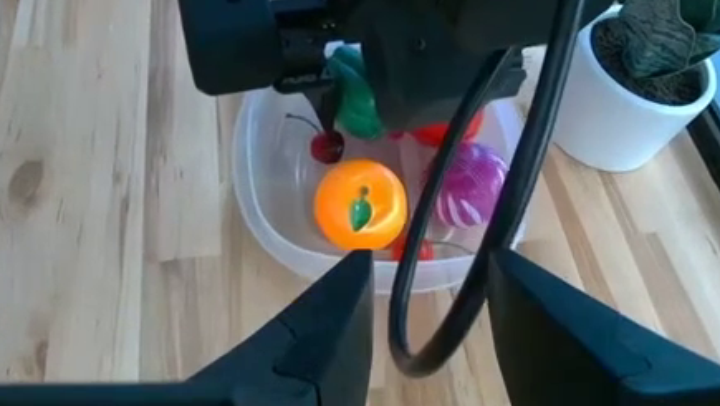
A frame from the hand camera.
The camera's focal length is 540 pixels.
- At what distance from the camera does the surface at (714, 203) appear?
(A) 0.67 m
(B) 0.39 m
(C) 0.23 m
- B
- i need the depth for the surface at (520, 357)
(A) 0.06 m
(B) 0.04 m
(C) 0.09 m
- C
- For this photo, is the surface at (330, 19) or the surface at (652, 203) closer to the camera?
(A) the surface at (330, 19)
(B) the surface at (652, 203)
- A
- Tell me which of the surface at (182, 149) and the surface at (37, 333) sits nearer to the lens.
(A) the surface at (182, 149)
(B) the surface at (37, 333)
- B
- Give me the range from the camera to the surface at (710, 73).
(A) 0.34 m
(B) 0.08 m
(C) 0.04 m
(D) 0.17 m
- A
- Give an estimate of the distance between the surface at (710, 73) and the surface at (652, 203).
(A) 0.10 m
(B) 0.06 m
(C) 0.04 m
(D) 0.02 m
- A
